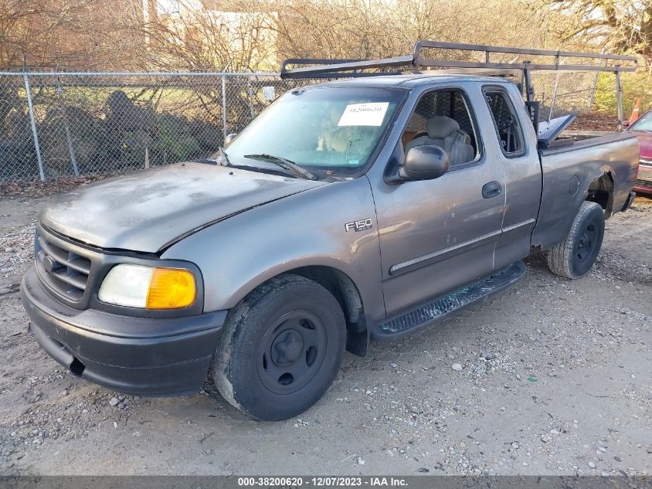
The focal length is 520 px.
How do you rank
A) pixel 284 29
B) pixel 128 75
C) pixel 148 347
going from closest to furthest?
pixel 148 347 < pixel 128 75 < pixel 284 29

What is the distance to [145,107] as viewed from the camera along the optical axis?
32.1 ft

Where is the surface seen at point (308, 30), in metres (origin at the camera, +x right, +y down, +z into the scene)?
(-0.40, -4.97, 12.07)

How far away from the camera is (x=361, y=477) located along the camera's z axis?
257 centimetres

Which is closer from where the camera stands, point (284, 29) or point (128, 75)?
point (128, 75)

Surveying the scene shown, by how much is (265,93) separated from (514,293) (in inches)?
160

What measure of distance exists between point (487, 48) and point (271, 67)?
351 inches

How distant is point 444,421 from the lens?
3.01 meters

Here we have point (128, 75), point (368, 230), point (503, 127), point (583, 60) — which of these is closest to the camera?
point (368, 230)

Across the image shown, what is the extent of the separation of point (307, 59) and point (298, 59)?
0.30ft

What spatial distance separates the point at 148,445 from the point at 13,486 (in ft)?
2.03

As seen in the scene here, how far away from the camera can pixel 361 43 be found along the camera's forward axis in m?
12.6

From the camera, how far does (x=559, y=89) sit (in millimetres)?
12691

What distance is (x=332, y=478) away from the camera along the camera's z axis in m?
2.56

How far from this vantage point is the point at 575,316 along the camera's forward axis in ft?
14.4

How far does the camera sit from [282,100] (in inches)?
165

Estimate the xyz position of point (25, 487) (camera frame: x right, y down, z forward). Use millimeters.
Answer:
(-1415, 1141, 2444)

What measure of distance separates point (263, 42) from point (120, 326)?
10.7 meters

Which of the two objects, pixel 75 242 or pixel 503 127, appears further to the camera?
pixel 503 127

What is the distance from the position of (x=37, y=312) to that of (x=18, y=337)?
126 centimetres

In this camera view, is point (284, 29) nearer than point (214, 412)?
No

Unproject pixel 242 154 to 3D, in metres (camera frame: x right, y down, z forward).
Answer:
(-0.59, -0.64, 3.72)

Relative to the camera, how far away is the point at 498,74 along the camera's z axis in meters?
4.62
